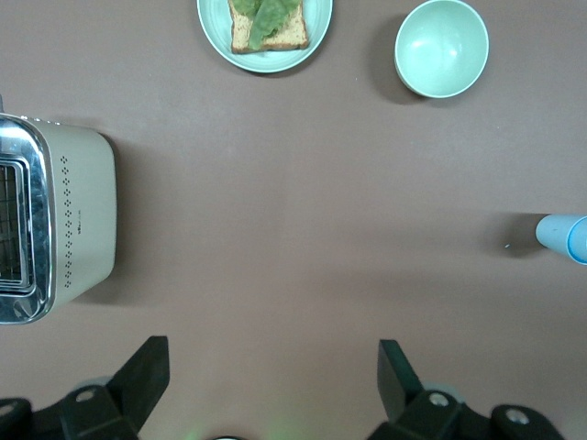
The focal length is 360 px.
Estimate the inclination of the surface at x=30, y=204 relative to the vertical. 86 deg.
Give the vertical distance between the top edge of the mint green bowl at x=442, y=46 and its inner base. 4 centimeters.
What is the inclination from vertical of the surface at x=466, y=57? 40 deg.
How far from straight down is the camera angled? 8 deg.
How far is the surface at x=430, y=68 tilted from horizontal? 5 deg.
